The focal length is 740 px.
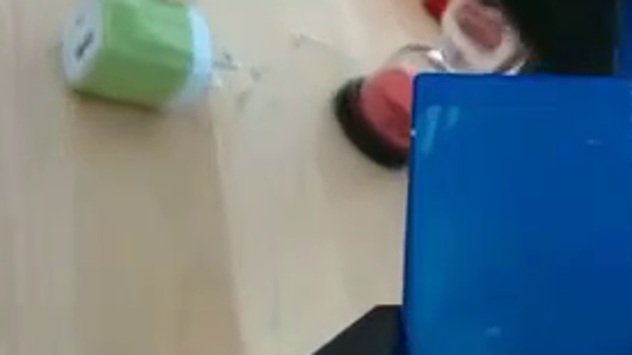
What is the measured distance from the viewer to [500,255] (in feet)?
0.32

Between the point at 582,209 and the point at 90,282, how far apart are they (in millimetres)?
145

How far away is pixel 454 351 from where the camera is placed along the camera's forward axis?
0.09 metres

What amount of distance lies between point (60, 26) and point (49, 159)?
0.05m

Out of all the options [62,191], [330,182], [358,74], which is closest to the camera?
[62,191]

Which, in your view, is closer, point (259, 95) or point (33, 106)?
point (33, 106)

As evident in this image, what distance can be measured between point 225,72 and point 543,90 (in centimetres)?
19.8

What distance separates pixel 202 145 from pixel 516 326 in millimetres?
183

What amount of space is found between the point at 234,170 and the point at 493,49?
0.383 feet

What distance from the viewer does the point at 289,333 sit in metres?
0.24

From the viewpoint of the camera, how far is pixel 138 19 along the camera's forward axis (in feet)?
0.76

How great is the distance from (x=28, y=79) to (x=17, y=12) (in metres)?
0.03

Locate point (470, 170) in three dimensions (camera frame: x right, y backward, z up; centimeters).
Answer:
(2.2, -10.5, 0.1)

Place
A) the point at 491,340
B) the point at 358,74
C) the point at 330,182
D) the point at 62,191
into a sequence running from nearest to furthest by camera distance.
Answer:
the point at 491,340
the point at 62,191
the point at 330,182
the point at 358,74

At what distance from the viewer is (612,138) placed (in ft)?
0.34

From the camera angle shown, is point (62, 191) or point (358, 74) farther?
point (358, 74)

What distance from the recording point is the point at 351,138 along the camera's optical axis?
0.32m

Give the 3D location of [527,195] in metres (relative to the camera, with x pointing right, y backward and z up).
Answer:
(0.030, -0.101, -0.003)

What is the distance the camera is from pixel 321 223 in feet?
0.91

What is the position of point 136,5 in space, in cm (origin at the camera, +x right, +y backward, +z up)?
(-5.1, -23.5, 5.1)

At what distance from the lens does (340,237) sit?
0.28 m

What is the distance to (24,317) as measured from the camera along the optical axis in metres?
0.19

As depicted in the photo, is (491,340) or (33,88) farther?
(33,88)
